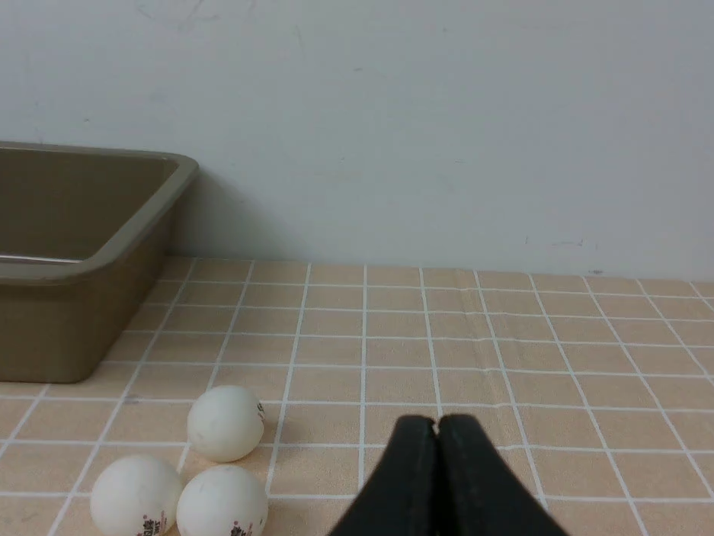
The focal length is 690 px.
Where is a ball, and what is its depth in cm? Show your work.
Pixel: (136, 490)
Endpoints: (92, 489), (176, 509)
Size in the image = sqrt((176 - 92)^2 + (509 - 489)^2) = 86 px
Physical size ≈ 3.7 cm
Distance from the camera = focal length * physical size / size in the image = 690 * 3.7 / 86 = 29.7 cm
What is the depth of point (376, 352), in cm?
47.8
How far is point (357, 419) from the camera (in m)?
0.411
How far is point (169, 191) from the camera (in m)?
0.477
